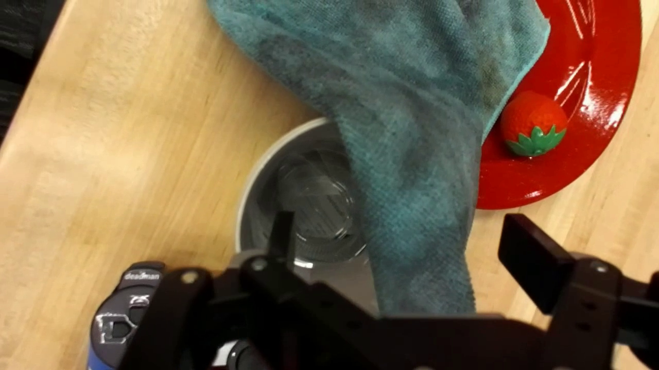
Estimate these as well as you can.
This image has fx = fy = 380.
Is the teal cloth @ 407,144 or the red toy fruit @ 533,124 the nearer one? the teal cloth
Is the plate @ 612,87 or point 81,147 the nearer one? point 81,147
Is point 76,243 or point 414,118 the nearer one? point 414,118
